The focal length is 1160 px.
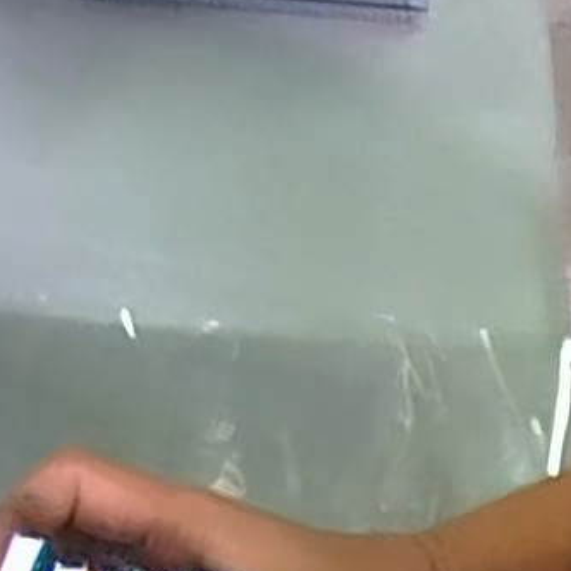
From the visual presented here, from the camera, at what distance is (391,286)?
0.53 metres

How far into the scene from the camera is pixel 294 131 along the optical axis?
0.58 metres

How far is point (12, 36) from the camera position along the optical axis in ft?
2.01

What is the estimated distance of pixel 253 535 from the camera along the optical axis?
0.31 meters

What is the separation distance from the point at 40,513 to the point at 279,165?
302 millimetres

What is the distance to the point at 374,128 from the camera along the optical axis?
58.0cm

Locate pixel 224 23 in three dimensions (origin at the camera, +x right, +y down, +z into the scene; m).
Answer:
(-0.033, -0.143, 0.625)

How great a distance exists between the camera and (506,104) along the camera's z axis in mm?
585

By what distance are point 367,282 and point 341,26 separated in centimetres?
16.0

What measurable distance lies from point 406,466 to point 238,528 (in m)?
0.20

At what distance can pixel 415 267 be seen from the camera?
543 millimetres

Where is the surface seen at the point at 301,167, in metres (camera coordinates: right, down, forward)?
(0.008, -0.058, 0.572)

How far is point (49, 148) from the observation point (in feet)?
1.90

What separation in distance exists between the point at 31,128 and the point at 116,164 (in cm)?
4.8

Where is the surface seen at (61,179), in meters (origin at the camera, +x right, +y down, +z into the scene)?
(-0.110, -0.052, 0.573)

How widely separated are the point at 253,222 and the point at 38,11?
17.6 centimetres

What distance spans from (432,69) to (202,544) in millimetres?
357

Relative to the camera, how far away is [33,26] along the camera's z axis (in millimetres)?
614
